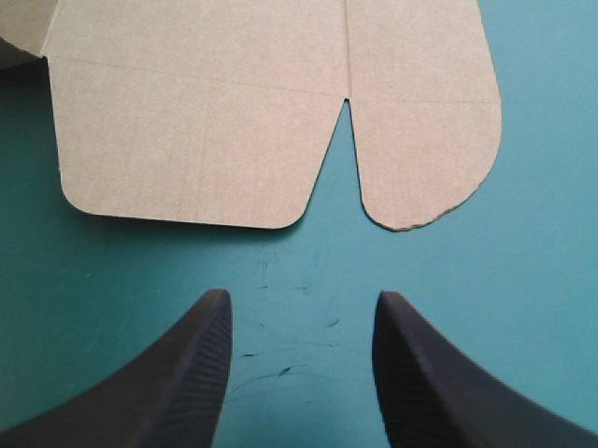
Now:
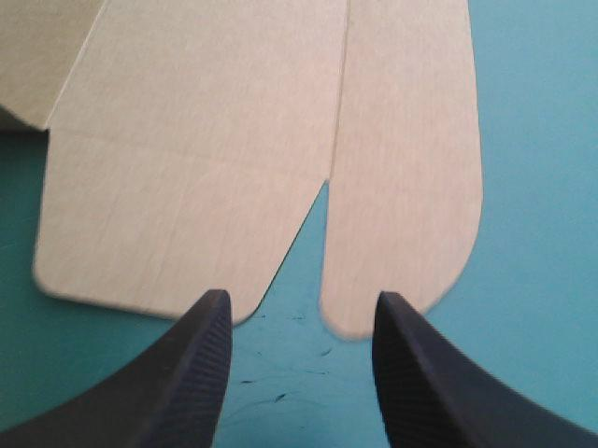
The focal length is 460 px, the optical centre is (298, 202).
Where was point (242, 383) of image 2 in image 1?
[245, 356]
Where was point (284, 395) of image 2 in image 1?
[289, 368]
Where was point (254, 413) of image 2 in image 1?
[258, 387]
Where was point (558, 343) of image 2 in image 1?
[582, 312]
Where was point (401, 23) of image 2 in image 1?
out of view
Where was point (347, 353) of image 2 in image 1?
[356, 324]
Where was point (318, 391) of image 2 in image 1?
[325, 364]
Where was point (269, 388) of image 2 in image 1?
[273, 362]
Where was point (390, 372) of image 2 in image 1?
on the gripper
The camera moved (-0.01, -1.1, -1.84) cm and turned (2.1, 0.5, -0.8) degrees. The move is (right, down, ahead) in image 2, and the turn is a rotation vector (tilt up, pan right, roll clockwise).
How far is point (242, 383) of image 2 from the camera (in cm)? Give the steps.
In image 1: (245, 356)
Lens distortion: small
With the camera's turn undone = (245, 356) rotated by (-2.1, -0.5, 0.8) degrees = (238, 374)
Parallax in y = 374 - 383 = -9 px, too small to triangulate
Depth: about 24.3 cm
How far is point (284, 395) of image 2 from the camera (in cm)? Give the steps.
In image 1: (289, 368)
Lens distortion: small
With the camera's turn undone = (289, 368) rotated by (-2.1, -0.5, 0.8) degrees = (282, 387)
Parallax in y = 387 - 395 = -8 px, too small to triangulate
Depth: about 24.1 cm
